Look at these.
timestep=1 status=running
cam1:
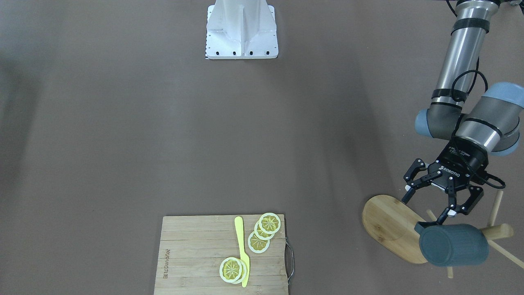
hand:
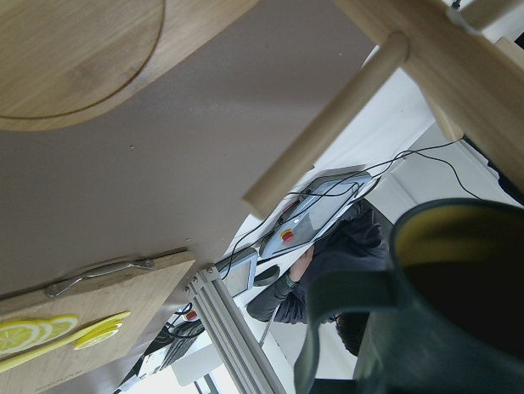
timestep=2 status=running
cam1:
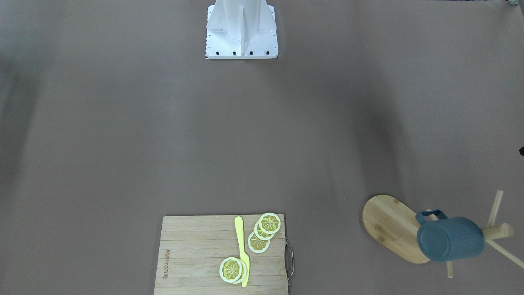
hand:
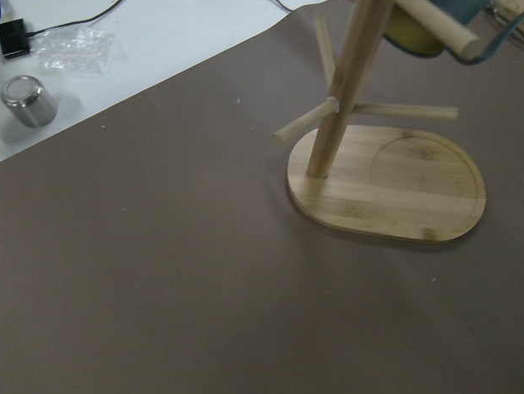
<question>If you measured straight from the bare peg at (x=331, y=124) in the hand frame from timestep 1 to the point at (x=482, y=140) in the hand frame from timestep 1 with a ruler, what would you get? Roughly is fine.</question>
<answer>~5 cm</answer>
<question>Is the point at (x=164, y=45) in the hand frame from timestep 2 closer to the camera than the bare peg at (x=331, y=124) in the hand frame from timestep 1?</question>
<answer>no</answer>
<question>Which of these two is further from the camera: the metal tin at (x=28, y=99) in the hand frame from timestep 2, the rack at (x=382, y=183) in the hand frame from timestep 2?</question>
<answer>the metal tin</answer>
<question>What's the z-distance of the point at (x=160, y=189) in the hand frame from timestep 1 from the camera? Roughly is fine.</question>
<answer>~37 cm</answer>
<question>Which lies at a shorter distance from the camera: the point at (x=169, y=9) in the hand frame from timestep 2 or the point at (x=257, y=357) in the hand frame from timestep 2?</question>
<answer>the point at (x=257, y=357) in the hand frame from timestep 2</answer>
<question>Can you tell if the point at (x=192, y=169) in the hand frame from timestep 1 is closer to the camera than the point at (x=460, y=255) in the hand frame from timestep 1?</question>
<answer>no</answer>
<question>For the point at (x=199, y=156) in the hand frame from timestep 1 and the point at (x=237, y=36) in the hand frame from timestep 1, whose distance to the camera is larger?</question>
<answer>the point at (x=199, y=156) in the hand frame from timestep 1</answer>
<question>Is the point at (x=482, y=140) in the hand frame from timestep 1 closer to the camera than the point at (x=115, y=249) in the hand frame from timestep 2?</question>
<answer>yes</answer>
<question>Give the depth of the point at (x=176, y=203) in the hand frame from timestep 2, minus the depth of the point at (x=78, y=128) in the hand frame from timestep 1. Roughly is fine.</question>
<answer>17 cm</answer>
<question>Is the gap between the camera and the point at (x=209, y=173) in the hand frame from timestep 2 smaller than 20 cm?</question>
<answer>no</answer>
